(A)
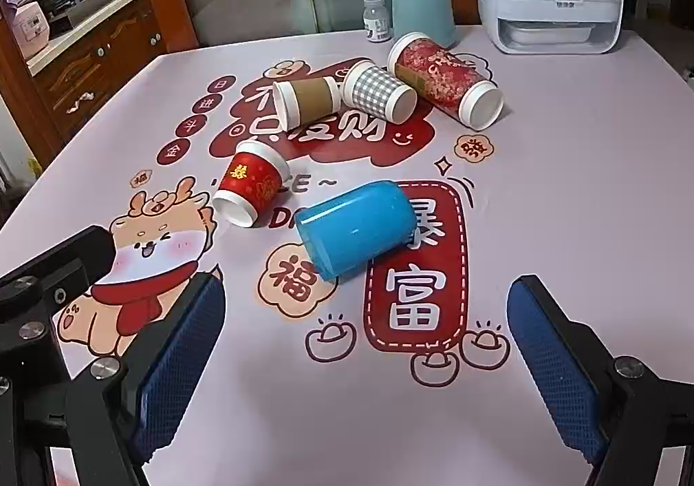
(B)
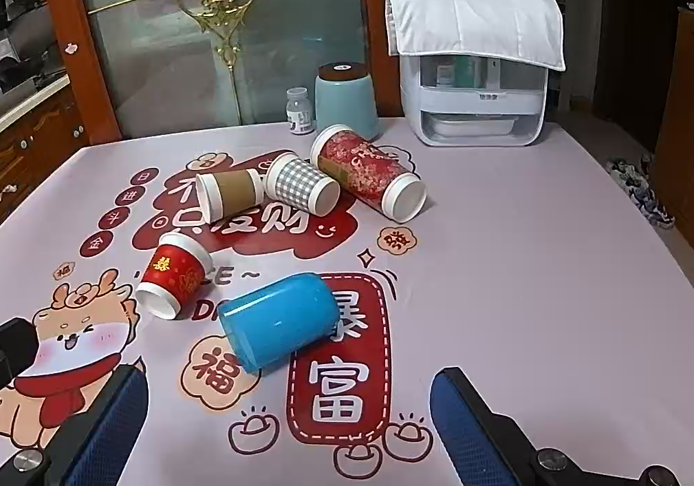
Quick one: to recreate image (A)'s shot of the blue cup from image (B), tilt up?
no
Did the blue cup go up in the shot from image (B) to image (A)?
yes
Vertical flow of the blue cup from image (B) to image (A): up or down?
up
